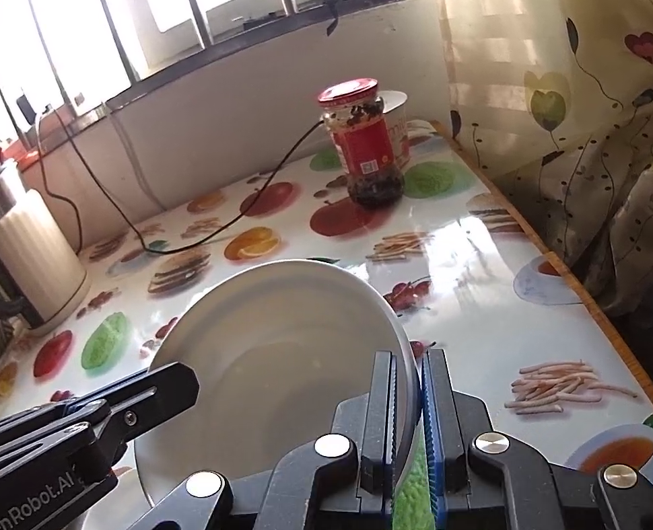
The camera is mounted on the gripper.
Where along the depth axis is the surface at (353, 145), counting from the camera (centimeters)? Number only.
42.0

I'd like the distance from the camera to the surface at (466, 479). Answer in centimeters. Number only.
7.0

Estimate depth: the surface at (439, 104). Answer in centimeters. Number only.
62.0

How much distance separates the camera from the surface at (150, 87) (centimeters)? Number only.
58.9

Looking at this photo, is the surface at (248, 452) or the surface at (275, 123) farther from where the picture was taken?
surface at (275, 123)

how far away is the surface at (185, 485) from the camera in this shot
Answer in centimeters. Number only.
6.8

